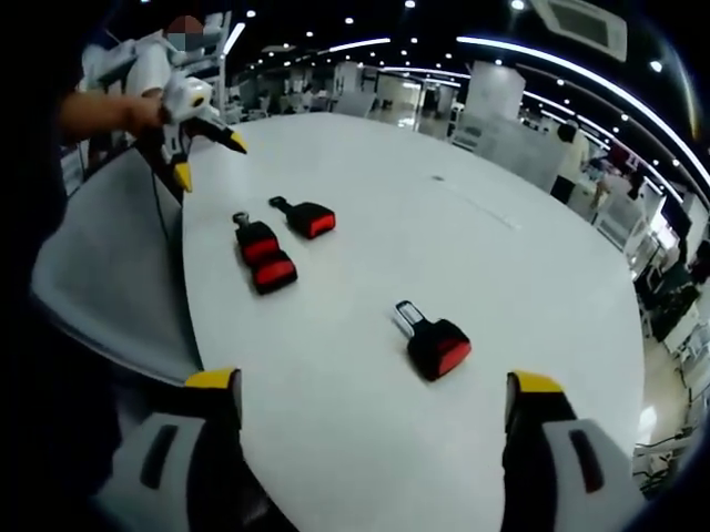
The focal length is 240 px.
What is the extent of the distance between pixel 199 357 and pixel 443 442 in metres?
0.250

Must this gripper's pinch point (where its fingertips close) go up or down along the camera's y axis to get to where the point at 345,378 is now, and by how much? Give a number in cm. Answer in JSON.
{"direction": "down", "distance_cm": 3.3}

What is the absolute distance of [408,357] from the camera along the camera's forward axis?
213mm

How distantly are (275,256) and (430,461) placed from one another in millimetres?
261

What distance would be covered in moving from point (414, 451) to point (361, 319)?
0.142 m

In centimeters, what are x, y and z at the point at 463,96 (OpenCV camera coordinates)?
(233.1, -409.1, 397.6)

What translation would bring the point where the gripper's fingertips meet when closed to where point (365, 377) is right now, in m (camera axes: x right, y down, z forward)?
(-0.002, 0.033, 0.070)

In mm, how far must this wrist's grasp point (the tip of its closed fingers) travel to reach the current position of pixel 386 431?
79

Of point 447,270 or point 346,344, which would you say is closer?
point 346,344

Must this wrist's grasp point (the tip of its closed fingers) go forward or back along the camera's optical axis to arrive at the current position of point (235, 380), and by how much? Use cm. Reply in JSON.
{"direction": "back", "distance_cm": 4.7}

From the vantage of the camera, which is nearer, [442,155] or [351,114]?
[442,155]

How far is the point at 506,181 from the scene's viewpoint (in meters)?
0.715

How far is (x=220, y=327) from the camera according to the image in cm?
21.2

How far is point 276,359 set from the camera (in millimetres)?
197

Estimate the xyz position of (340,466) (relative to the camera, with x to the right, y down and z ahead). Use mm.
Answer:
(-18, 151, 135)

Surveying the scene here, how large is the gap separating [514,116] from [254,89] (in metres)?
5.759

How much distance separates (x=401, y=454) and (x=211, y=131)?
497 mm

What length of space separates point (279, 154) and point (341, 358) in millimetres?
670

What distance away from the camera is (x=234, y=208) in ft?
1.255

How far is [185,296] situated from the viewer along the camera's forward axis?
0.832 feet

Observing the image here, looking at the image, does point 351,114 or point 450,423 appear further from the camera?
point 351,114

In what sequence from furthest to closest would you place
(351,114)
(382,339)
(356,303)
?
(351,114), (356,303), (382,339)

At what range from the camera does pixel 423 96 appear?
4546 millimetres

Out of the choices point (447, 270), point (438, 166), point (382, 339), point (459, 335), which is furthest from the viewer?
point (438, 166)

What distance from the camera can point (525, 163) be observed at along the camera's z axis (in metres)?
0.820

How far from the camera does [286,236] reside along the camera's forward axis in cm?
33.0

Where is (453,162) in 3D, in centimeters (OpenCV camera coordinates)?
(33.2, -40.5, 75.5)
